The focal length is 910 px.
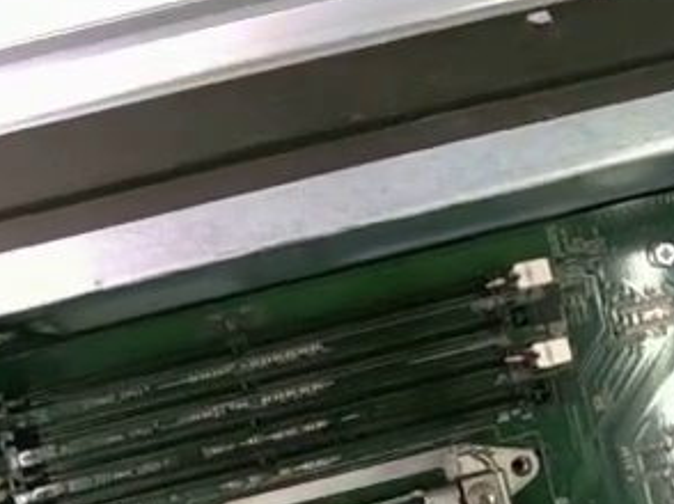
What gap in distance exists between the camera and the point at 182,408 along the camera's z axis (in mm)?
241

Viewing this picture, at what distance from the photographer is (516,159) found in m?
0.098

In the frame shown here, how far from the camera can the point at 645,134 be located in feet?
0.323

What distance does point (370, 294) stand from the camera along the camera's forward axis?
9.65 inches

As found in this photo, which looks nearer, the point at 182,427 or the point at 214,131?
the point at 214,131

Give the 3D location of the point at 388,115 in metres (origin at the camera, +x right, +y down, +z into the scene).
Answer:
(0.005, -0.014, 0.097)

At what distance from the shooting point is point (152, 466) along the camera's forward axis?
0.787 feet

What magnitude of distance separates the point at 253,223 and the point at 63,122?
0.022 m

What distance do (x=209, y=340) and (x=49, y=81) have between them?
0.315 feet

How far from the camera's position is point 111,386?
0.242 meters

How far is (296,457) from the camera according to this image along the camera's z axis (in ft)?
0.784

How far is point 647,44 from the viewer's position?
9.8 centimetres

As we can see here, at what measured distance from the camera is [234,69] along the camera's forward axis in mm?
278

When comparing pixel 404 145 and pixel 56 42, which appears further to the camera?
pixel 56 42

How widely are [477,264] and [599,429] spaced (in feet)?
0.183

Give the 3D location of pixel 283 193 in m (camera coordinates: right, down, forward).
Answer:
(-0.006, -0.006, 0.098)

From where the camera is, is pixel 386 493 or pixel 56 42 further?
pixel 56 42

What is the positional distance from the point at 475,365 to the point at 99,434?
0.102m

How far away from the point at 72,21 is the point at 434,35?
0.205 meters

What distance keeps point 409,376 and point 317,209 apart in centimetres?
15.1

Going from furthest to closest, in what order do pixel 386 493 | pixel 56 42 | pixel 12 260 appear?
pixel 56 42 > pixel 386 493 > pixel 12 260

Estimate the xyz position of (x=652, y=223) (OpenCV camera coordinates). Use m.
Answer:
(0.086, -0.008, 0.249)

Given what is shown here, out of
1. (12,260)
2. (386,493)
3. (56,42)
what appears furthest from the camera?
(56,42)
